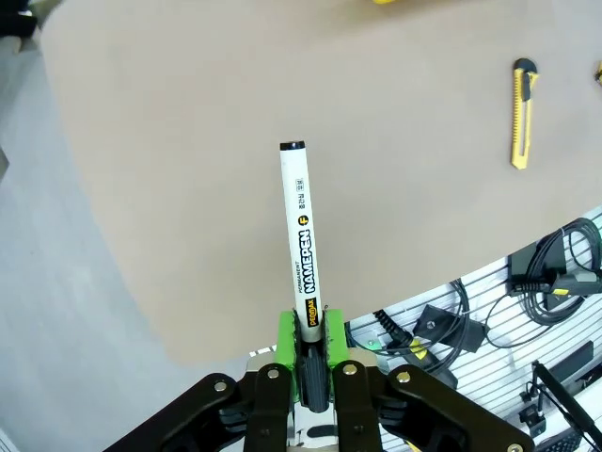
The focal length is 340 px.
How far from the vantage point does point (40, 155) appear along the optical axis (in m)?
1.28

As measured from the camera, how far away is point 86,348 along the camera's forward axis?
1.52m

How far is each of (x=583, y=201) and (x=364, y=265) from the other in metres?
0.35

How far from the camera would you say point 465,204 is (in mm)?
386

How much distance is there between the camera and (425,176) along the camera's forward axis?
14.98 inches

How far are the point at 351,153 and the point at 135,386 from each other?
1.78 meters

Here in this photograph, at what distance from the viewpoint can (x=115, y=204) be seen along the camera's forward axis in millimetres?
408

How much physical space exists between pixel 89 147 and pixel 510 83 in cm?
55.7

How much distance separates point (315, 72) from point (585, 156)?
15.77 inches

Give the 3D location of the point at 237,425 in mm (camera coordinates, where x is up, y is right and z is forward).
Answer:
(-64, -20, 97)

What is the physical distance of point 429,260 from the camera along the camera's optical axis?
0.41 metres

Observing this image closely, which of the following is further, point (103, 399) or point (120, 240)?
point (103, 399)

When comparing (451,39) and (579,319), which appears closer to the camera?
(451,39)

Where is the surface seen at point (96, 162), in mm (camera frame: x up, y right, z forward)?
(90, -274, 396)

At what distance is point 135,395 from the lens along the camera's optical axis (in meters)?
1.58

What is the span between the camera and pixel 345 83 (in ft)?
1.18

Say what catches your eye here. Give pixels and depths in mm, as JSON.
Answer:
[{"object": "marker", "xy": [301, 240], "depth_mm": 127}]
